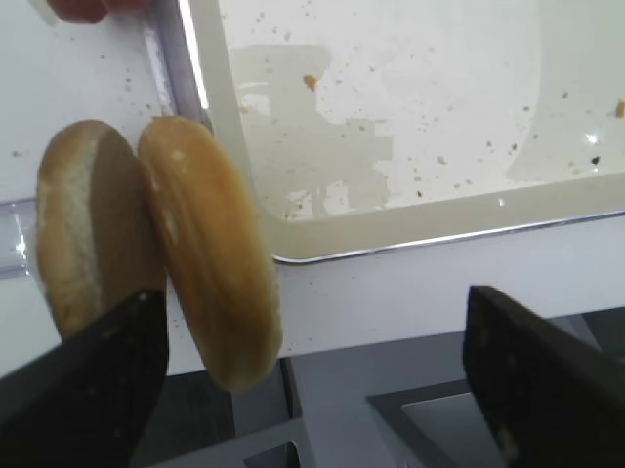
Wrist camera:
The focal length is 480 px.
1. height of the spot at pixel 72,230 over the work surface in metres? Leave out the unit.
0.087
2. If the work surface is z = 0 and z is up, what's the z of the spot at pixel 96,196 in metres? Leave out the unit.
0.072
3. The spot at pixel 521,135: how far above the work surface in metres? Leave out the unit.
0.000
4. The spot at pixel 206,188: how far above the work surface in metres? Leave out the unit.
0.084
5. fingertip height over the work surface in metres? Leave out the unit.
0.103
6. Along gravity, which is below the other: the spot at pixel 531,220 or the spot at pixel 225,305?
spot at pixel 531,220
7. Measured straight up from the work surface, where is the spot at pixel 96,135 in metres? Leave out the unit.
0.058
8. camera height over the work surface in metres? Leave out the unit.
0.211
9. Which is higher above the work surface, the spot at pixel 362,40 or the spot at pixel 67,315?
spot at pixel 67,315
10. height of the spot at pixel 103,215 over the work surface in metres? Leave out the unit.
0.072
